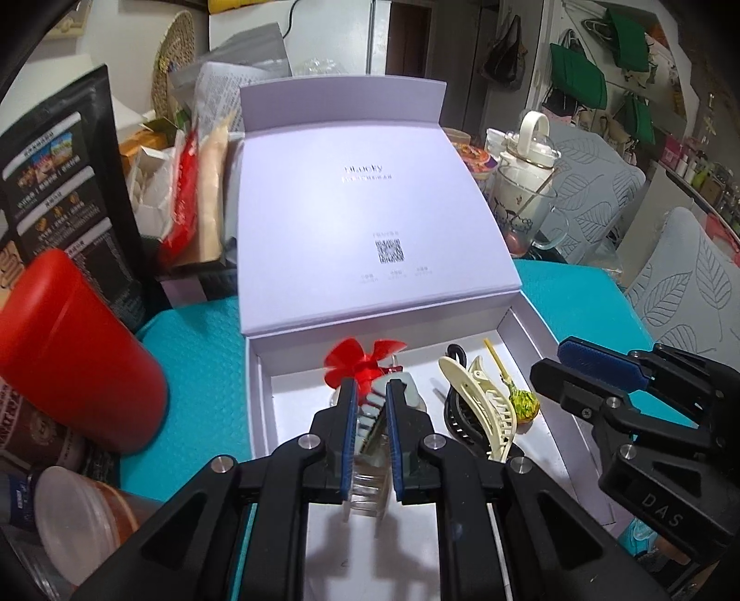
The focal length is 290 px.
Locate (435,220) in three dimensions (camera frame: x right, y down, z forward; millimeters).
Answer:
(56, -76, 222)

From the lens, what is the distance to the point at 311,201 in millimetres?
213

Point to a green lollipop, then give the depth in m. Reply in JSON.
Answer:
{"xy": [523, 402], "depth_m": 0.187}

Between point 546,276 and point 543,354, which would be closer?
point 543,354

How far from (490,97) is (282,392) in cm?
248.0

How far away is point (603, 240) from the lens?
464 mm

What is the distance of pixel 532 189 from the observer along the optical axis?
12.48 inches

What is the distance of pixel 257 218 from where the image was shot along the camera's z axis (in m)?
0.202

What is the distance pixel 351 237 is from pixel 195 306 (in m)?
0.170

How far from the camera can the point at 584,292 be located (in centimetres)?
29.7

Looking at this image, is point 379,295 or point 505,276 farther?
point 505,276

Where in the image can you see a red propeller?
[366, 358]

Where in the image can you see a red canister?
[74, 352]

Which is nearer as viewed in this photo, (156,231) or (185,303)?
(156,231)

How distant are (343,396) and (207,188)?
220 mm

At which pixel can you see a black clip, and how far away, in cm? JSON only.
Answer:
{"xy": [456, 416], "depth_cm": 19.1}

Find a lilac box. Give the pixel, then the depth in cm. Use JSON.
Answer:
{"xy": [259, 393], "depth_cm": 17.0}

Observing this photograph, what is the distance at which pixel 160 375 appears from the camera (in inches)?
7.43

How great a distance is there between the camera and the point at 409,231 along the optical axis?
0.215m

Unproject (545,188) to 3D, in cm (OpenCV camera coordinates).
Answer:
(24.1, -17.0, 30.5)

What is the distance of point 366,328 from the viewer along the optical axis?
0.655ft

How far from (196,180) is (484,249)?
26.1cm
